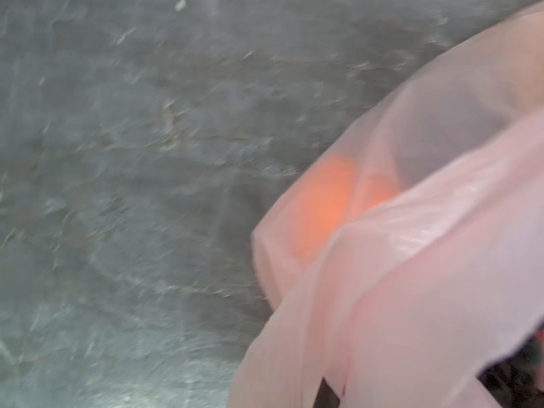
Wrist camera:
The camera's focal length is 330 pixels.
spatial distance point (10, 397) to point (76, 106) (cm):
11.3
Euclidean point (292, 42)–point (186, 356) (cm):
15.5
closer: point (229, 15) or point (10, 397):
point (10, 397)
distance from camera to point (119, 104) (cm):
17.0
